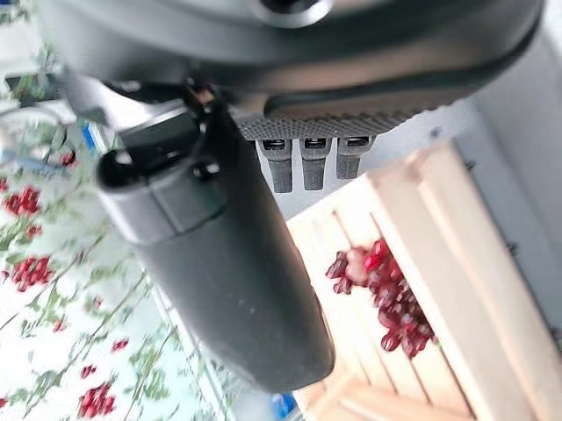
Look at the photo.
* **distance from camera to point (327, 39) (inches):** 1.7
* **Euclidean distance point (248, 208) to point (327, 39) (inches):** 1.5
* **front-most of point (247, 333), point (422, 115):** point (247, 333)
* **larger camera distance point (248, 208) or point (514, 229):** point (514, 229)
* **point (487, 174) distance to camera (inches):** 10.8
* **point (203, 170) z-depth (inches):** 2.1
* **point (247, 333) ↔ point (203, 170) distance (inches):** 1.8
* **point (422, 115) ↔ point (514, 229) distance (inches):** 5.9
